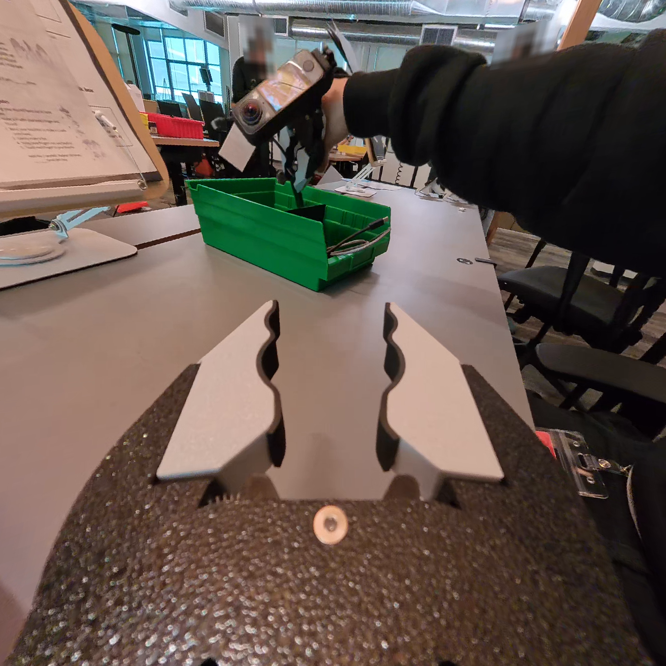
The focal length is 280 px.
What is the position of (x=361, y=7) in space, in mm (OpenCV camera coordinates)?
(478, -5440, 4670)

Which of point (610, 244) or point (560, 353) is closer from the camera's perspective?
point (610, 244)

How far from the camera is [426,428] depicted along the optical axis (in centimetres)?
7.2

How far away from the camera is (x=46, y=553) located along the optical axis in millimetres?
142

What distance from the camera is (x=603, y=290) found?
1176 mm

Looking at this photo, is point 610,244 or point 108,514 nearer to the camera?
point 108,514

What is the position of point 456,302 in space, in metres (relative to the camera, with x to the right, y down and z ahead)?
(0.199, -0.048, 0.450)

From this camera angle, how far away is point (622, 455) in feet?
1.01

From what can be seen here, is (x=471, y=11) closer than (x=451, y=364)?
No

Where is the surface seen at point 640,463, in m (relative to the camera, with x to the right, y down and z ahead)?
(0.312, 0.132, 0.283)

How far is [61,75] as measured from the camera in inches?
12.95

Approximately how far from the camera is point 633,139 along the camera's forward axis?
0.22m

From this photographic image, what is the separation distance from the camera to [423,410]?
0.253 ft

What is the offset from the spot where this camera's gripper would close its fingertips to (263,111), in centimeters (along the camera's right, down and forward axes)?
(-7.7, -23.2, 15.8)

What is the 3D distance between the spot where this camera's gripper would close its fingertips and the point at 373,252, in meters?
0.36

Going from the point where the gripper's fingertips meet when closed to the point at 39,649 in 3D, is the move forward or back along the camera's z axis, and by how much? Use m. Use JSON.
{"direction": "back", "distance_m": 0.113}

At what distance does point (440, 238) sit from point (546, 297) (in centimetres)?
63.3

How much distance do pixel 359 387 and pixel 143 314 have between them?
0.26 metres

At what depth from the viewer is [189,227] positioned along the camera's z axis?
1.919 feet

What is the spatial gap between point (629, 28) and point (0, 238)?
233.86 inches

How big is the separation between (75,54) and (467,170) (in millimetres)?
496

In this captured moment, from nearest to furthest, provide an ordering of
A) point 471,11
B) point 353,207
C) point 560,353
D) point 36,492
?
point 36,492 < point 560,353 < point 353,207 < point 471,11

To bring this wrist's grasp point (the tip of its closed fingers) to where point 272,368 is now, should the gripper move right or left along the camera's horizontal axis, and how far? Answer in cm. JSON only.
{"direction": "left", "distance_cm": 2.3}

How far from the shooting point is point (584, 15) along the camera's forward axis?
2.53m

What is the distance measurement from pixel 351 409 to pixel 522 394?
0.607 feet

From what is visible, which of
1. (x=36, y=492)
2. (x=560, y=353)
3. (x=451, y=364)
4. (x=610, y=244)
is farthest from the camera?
(x=560, y=353)

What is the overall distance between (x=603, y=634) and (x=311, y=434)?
0.19 m
